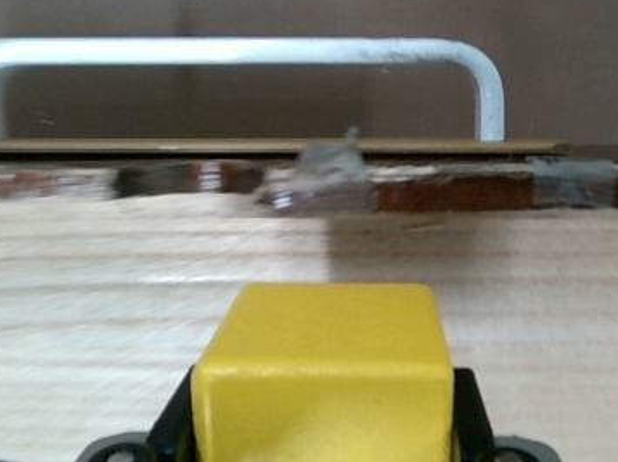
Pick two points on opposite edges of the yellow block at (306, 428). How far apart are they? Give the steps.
Actual size ≈ 4.9 cm
Edge pixels: (194, 428), (450, 428)
Apparent size = 450 − 194 = 256 px
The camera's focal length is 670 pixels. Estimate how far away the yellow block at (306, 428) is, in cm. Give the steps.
Distance = focal length × actual size ÷ apparent size = 670 × 4.9 ÷ 256 = 12.8 cm
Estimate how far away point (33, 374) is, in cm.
24.1
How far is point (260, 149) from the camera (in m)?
0.192
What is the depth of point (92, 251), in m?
0.235
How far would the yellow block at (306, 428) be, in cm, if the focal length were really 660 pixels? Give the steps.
Distance = focal length × actual size ÷ apparent size = 660 × 4.9 ÷ 256 = 12.6 cm
